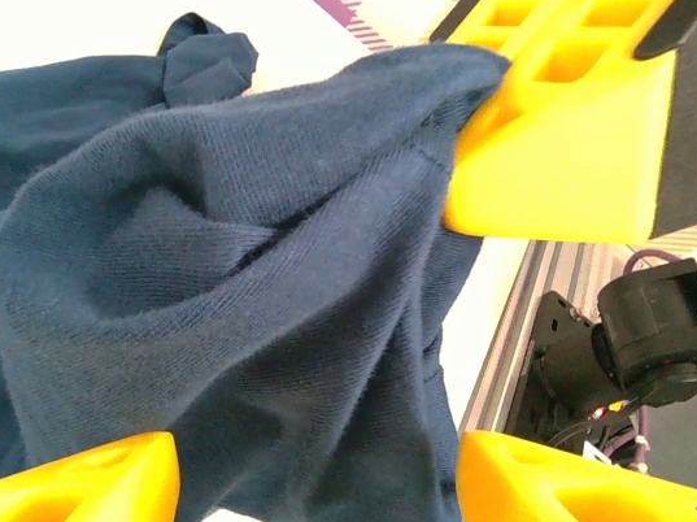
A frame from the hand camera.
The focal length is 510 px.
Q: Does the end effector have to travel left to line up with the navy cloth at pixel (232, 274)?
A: yes
